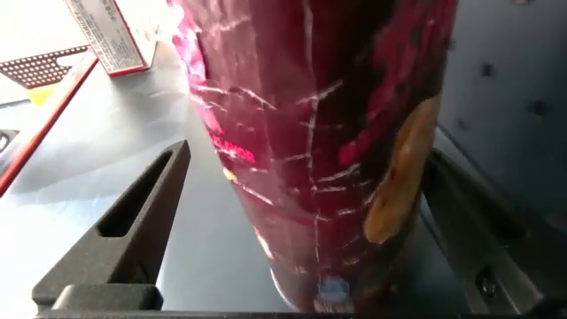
the spot at pixel <165, 101> depth value ... 13 in.
the spot at pixel <228, 260> depth value ... 7 in.
the spot at pixel <122, 246> depth value ... 3 in.
the spot at pixel <194, 284> depth value ... 7 in.
the spot at pixel <115, 48> depth value ... 13 in.
the spot at pixel <24, 170> depth value ... 10 in.
